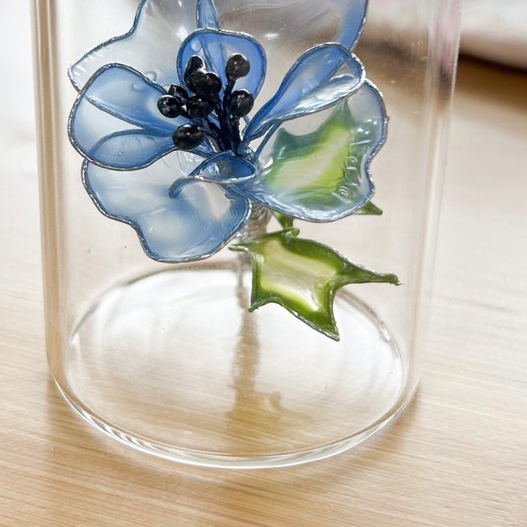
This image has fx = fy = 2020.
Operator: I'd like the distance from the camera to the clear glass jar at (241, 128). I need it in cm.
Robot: Roughly 22.3 cm.
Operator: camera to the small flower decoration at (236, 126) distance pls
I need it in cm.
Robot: 22.2 cm or so.
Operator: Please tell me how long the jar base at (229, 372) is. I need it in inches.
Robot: Maybe 1.6 in.
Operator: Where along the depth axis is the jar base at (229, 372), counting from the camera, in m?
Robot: Depth: 0.241 m.
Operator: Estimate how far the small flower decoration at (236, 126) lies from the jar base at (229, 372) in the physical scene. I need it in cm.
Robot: About 3.5 cm apart.
